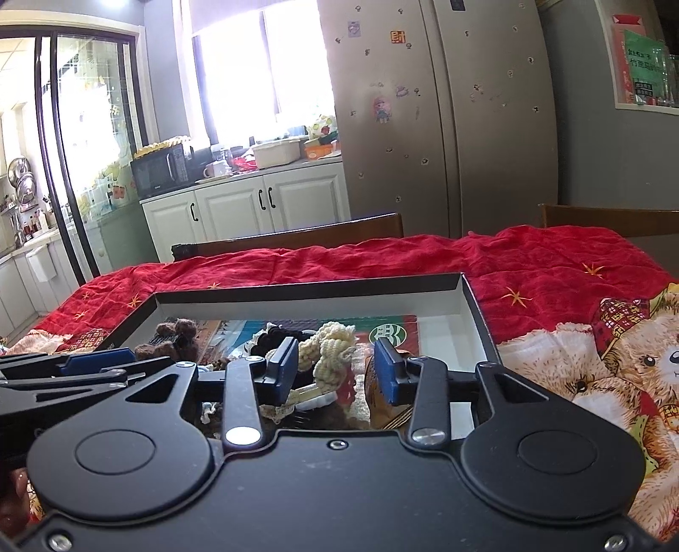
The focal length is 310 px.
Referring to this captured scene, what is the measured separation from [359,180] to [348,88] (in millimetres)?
360

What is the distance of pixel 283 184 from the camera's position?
1.593 metres

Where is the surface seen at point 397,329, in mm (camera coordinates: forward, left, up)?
(245, -48, -49)

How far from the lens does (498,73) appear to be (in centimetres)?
92.5

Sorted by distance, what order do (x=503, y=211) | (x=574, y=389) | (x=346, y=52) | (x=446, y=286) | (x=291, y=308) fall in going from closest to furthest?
(x=574, y=389)
(x=446, y=286)
(x=291, y=308)
(x=346, y=52)
(x=503, y=211)

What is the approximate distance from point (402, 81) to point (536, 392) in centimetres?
119.0

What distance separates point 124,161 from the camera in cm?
172.2

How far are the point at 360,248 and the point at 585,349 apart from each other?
11.84 inches

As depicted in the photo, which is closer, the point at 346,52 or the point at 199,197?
the point at 346,52

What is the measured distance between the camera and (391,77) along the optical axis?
999mm

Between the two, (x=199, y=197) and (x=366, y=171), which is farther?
(x=199, y=197)

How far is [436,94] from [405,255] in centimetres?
93.2

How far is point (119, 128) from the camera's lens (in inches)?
65.47

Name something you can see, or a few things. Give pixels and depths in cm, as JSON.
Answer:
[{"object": "box stand wooden chair backs", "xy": [297, 238], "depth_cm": 56.8}, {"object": "cream scrunchie", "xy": [331, 350], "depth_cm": 14.7}, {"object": "red quilt", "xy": [551, 263], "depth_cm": 30.2}, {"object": "steel fridge", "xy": [445, 115], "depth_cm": 103.2}]

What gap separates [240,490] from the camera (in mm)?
40

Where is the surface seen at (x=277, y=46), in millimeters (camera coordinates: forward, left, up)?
(1668, 390, 1429)

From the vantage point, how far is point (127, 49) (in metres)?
1.514

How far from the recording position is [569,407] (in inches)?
2.16
